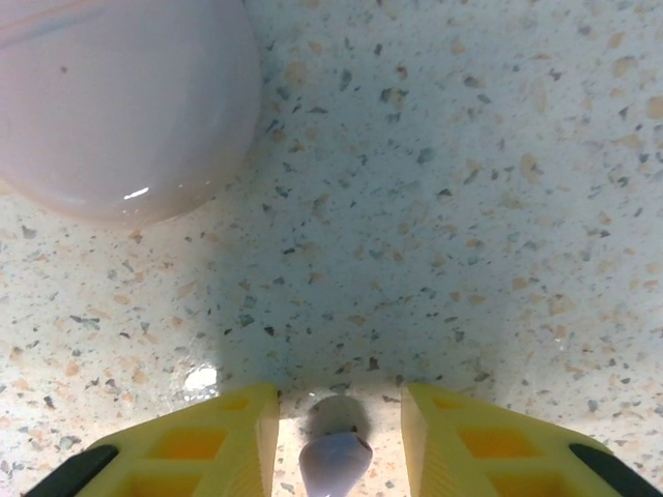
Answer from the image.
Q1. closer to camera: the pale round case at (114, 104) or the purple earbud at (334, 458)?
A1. the pale round case

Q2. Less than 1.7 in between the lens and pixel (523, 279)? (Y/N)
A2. N

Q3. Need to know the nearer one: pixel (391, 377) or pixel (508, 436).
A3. pixel (508, 436)

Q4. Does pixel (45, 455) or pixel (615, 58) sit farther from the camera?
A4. pixel (45, 455)

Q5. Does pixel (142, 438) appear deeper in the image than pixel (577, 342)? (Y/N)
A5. N

